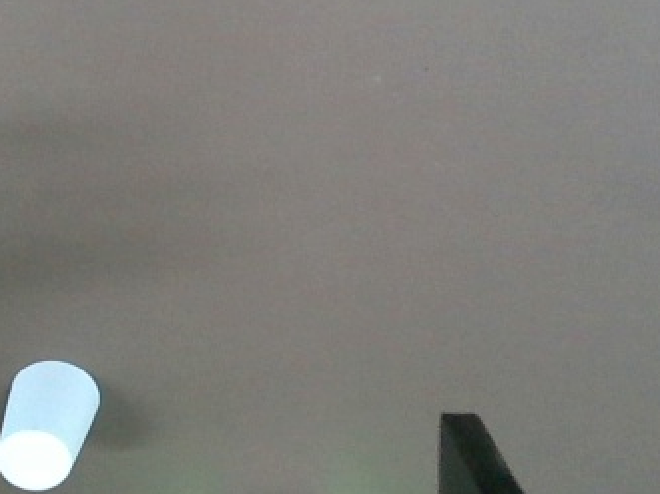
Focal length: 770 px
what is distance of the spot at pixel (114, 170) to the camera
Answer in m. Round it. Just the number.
0.58
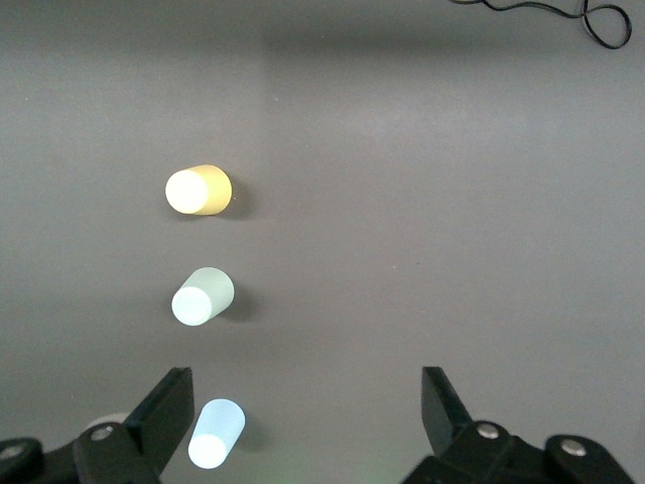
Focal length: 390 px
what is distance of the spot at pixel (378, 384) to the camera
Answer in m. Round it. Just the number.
0.64
